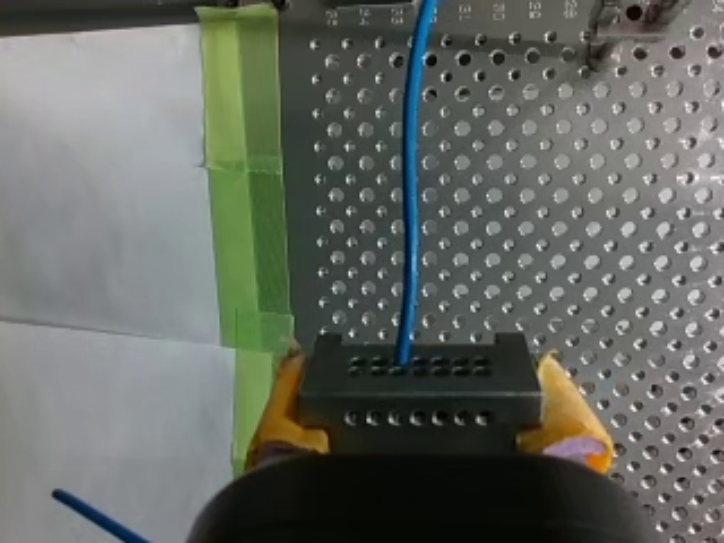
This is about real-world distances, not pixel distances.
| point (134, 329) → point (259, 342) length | 0.091 meters |
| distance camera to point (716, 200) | 0.385 meters |
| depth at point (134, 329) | 0.486 meters |
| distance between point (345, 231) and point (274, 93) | 0.096 meters |
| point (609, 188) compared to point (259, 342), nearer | point (609, 188) |
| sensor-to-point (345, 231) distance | 0.438 meters |
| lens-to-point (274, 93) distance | 0.433 meters |
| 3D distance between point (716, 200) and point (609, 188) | 0.060 meters |
